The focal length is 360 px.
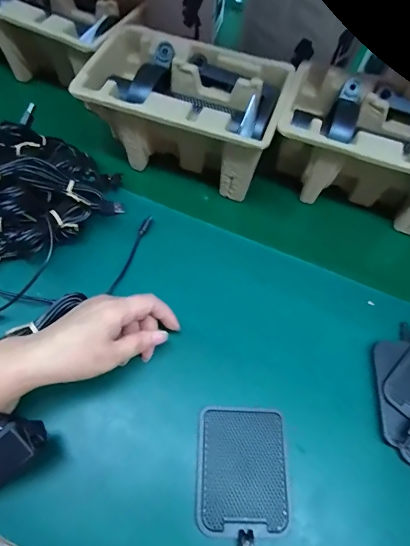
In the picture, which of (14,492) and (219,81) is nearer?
(14,492)

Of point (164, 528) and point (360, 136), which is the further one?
point (360, 136)

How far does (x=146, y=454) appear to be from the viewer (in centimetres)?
34.4

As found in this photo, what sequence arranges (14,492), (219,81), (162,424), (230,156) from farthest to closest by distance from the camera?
(219,81)
(230,156)
(162,424)
(14,492)

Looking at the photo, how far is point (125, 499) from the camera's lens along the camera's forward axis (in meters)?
0.329

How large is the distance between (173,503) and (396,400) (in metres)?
0.229

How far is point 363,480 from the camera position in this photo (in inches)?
13.35

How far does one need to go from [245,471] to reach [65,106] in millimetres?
579

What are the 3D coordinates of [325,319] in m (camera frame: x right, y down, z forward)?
(0.136, 0.053, 0.408)

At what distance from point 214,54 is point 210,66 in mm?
14

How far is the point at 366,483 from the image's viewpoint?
338 millimetres

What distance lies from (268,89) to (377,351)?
12.61 inches

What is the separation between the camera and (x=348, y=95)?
44.0cm

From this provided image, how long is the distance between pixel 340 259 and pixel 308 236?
59 mm

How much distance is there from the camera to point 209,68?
44.7cm

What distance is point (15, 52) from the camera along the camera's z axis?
0.505 metres

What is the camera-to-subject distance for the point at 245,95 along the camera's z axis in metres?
0.422

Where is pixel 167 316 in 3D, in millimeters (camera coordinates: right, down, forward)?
(-35, 41, 339)

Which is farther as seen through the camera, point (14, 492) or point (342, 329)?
point (342, 329)

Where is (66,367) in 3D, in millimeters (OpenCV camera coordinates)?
(-107, 73, 280)

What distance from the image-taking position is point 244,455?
320mm

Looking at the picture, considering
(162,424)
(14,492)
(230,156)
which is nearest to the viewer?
(14,492)

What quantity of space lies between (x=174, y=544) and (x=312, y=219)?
41.1cm
